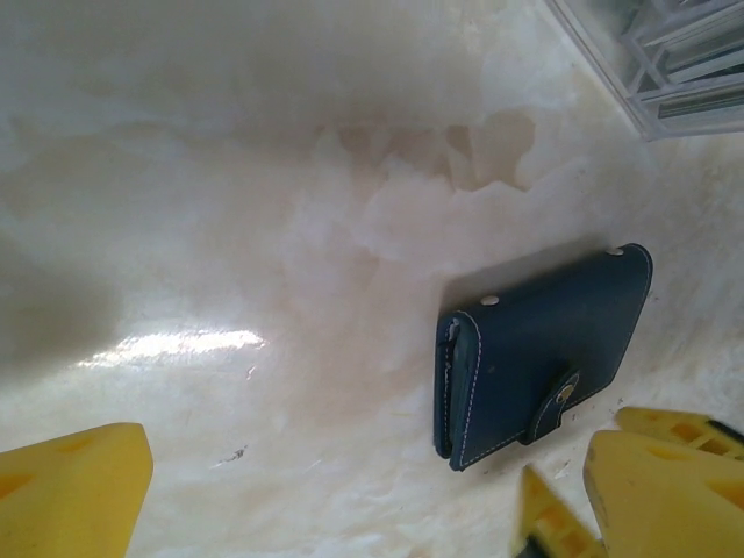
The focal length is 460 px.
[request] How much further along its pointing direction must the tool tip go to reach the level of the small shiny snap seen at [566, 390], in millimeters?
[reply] 88 mm
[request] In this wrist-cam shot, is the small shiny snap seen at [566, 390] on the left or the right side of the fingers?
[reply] right
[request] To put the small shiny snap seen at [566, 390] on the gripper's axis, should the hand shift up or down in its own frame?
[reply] down
